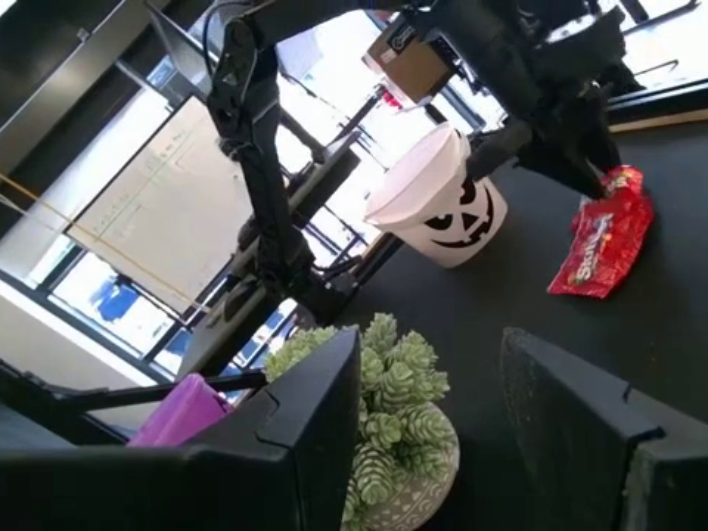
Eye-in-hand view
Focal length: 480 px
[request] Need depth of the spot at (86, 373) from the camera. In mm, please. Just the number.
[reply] 3550
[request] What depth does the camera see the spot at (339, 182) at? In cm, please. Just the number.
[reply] 125.9
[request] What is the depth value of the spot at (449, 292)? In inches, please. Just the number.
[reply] 20.7
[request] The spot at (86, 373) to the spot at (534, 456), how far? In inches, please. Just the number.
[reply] 158.7
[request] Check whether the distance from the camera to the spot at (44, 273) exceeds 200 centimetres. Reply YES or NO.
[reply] YES.
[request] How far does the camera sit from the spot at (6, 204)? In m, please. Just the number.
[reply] 3.548
